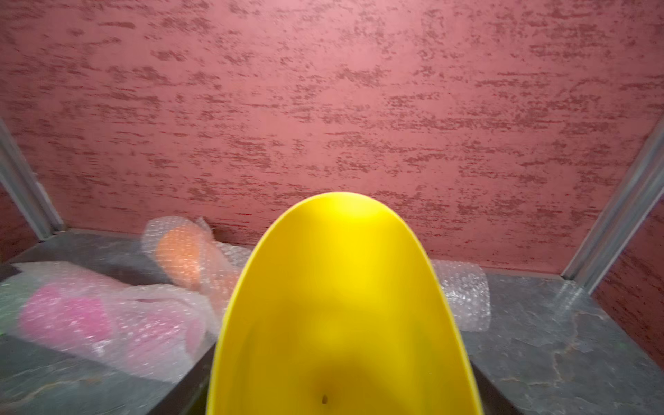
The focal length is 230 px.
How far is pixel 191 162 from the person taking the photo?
0.457 meters

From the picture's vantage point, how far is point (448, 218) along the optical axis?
44.9 cm

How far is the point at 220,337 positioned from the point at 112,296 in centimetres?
33.2

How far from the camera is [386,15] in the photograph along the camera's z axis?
31.7 cm

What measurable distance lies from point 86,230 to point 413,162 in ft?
2.528

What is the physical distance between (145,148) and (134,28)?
0.622 feet

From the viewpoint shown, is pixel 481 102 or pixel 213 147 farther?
pixel 213 147

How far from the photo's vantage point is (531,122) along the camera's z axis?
1.184 ft

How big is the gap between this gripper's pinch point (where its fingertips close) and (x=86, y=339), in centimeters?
35.1

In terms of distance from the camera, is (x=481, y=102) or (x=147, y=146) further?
(x=147, y=146)

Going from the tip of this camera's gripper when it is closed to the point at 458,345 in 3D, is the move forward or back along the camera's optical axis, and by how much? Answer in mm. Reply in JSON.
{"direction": "back", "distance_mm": 31}

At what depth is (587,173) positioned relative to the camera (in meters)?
0.388

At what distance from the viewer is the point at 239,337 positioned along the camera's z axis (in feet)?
0.244

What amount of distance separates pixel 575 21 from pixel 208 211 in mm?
665

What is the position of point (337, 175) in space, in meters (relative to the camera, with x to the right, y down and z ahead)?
(0.019, -0.048, 0.432)

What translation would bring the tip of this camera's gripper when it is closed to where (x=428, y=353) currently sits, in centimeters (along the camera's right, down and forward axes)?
(3.3, -0.3, -1.7)

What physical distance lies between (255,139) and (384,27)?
259mm

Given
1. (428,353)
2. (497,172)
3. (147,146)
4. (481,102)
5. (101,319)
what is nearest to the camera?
(428,353)

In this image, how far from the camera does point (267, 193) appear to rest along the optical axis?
46.8 cm

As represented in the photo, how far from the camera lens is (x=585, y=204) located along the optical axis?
16.23 inches

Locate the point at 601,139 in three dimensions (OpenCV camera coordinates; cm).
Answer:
(43.0, -9.2, 36.4)

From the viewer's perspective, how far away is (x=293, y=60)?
35.4cm

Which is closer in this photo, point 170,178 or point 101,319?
point 101,319

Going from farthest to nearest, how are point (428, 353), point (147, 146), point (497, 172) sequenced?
point (147, 146) > point (497, 172) > point (428, 353)

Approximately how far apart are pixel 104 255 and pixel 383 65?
63.6cm

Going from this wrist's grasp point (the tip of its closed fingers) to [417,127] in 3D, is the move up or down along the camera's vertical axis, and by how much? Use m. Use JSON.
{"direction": "up", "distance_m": 0.166}

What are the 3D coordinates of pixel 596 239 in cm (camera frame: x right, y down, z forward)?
(49.3, 6.3, 42.6)
